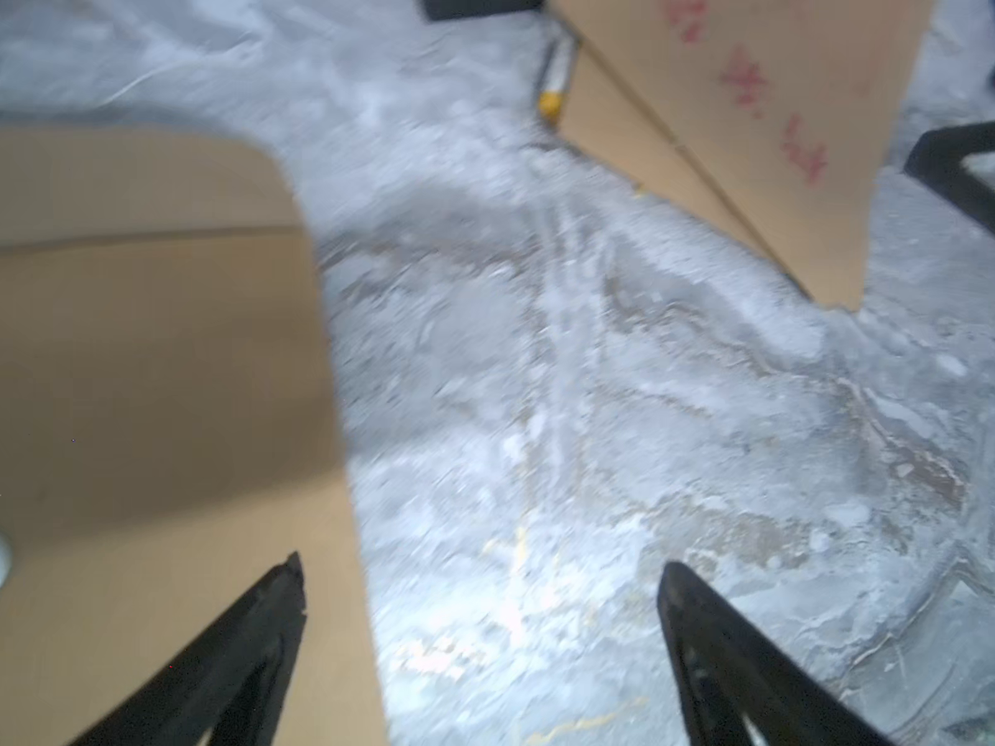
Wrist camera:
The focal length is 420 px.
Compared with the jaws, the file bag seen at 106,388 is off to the left.
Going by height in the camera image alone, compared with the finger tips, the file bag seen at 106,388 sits higher.
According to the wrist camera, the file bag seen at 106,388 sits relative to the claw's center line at 12 millimetres up.
